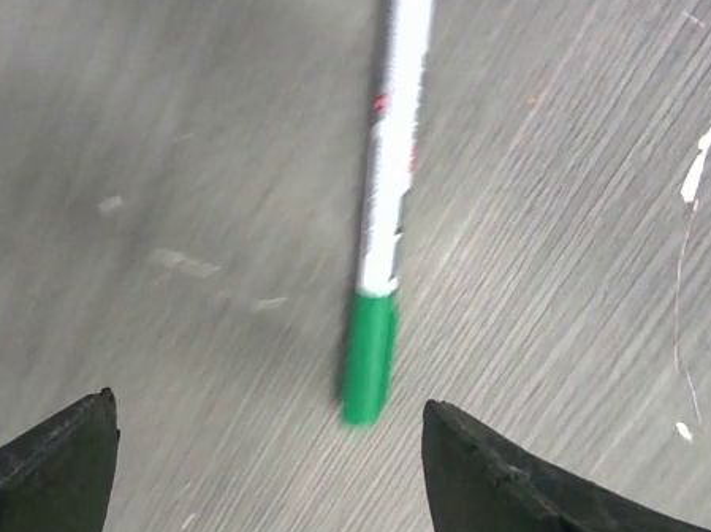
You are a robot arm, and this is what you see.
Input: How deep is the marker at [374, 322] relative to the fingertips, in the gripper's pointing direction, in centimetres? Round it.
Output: Roughly 4 centimetres
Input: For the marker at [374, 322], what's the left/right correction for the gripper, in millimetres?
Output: 29 millimetres right
